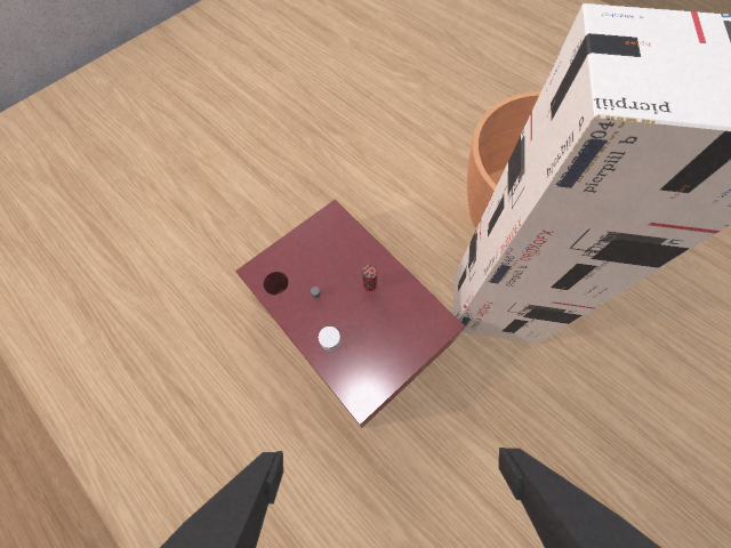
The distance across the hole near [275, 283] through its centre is 0.021 m.
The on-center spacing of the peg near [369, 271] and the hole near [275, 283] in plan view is 0.077 m.
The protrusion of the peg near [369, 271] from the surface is 0.026 m.
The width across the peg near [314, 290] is 0.007 m.
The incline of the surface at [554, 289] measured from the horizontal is 90 deg.
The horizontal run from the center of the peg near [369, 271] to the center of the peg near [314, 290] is 0.044 m.
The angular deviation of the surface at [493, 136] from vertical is 9 deg.
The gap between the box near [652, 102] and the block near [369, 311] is 0.005 m.
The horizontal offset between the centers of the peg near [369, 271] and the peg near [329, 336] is 0.055 m.
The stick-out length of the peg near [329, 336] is 0.011 m.
